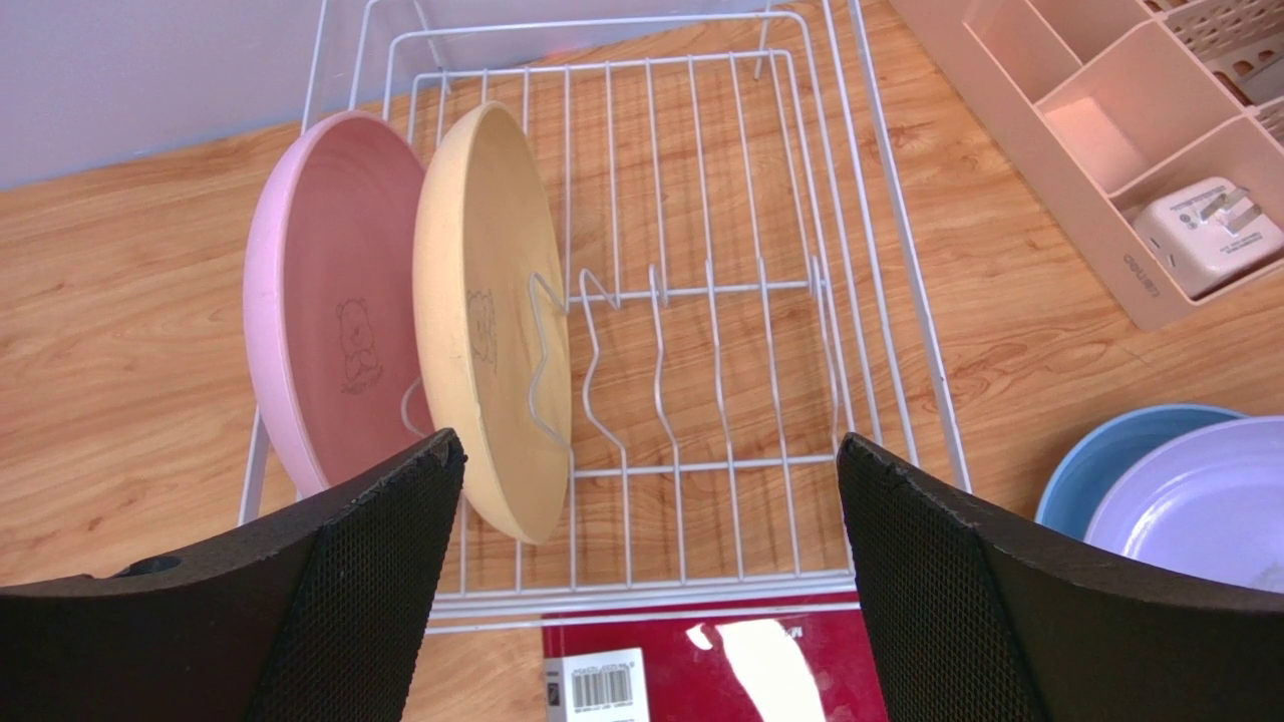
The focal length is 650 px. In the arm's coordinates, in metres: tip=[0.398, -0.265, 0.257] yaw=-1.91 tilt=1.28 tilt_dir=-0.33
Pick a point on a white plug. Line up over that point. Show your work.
White plug: at (1206, 234)
Spot straight below the gripper: (656, 568)
Offset right in the image ≈ 0.317 m
Offset up in the image ≈ 0.181 m
Image right, in the arm's axes = (cos(yaw), sin(yaw)) = (cos(-1.91), sin(-1.91)) = (-0.333, -0.943)
Image up, in the arm's axes = (-sin(yaw), cos(yaw)) = (0.943, -0.333)
Move = offset right × image right + offset up × image up = 0.317 × (-0.333, -0.943) + 0.181 × (0.943, -0.333) = (0.065, -0.359) m
Target = tip + move = (0.398, -0.265) + (0.065, -0.359) = (0.463, -0.624) m
Length of the move = √(0.065² + (-0.359)²) = 0.365 m
Lined up to begin with (within 0.02 m)? 0.365 ≥ 0.02, so no
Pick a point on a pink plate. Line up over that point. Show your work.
Pink plate: at (324, 346)
Spot straight below the gripper: (656, 568)
Offset right in the image ≈ -0.141 m
Offset up in the image ≈ 0.074 m
Image right, in the arm's axes = (cos(yaw), sin(yaw)) = (cos(-1.91), sin(-1.91)) = (-0.333, -0.943)
Image up, in the arm's axes = (-sin(yaw), cos(yaw)) = (0.943, -0.333)
Move = offset right × image right + offset up × image up = -0.141 × (-0.333, -0.943) + 0.074 × (0.943, -0.333) = (0.117, 0.108) m
Target = tip + move = (0.398, -0.265) + (0.117, 0.108) = (0.515, -0.157) m
Length of the move = √(0.117² + 0.108²) = 0.159 m
Lined up to begin with (within 0.02 m)? 0.159 ≥ 0.02, so no
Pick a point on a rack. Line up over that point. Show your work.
Rack: at (723, 301)
Spot straight below the gripper: (656, 568)
Offset right in the image ≈ 0.043 m
Offset up in the image ≈ 0.169 m
Image right, in the arm's axes = (cos(yaw), sin(yaw)) = (cos(-1.91), sin(-1.91)) = (-0.333, -0.943)
Image up, in the arm's axes = (-sin(yaw), cos(yaw)) = (0.943, -0.333)
Move = offset right × image right + offset up × image up = 0.043 × (-0.333, -0.943) + 0.169 × (0.943, -0.333) = (0.145, -0.097) m
Target = tip + move = (0.398, -0.265) + (0.145, -0.097) = (0.543, -0.362) m
Length of the move = √(0.145² + (-0.097)²) = 0.174 m
Lined up to begin with (within 0.02 m)? 0.174 ≥ 0.02, so no
